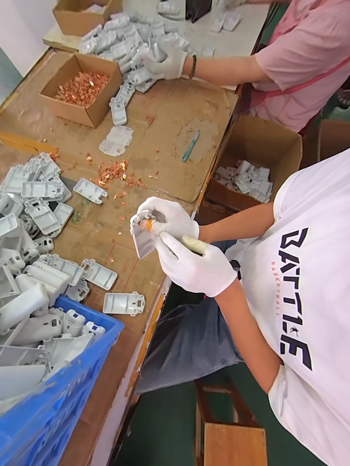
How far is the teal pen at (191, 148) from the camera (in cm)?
58.2
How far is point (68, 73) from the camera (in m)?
0.587
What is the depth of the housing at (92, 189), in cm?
53.3
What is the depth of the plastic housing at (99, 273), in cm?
47.0
